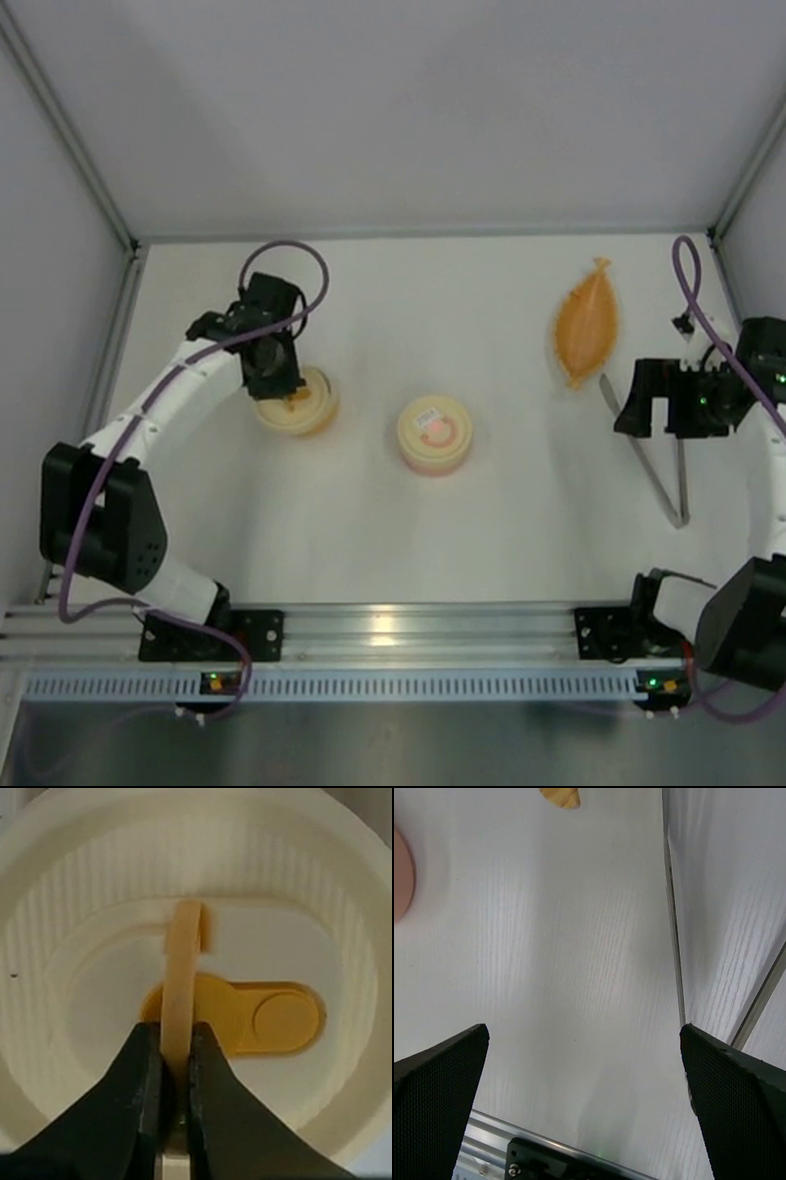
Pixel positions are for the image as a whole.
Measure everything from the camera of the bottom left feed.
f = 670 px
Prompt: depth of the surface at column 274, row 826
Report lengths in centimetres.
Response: 14.7 cm

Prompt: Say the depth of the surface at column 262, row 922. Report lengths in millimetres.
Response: 153 mm

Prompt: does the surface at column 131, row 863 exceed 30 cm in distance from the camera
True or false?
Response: false

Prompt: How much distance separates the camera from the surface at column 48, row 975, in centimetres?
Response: 15.6 cm

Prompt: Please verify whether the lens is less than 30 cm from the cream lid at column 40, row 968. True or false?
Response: true

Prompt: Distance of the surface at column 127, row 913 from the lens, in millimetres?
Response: 152 mm

